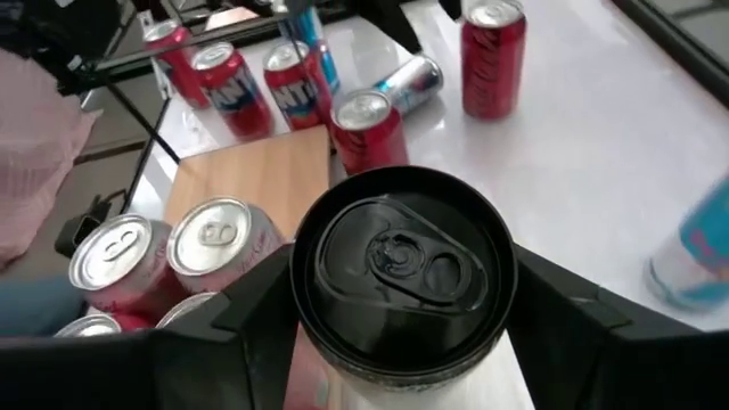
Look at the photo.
What's the black can at <403, 260>'s width?
55 millimetres

How much is the distance from the black can at <403, 260> to the red can at <494, 26>?
337 millimetres

Find the depth of the black can at <403, 260>.
92 millimetres

depth of the red can at <494, 26>
351 millimetres

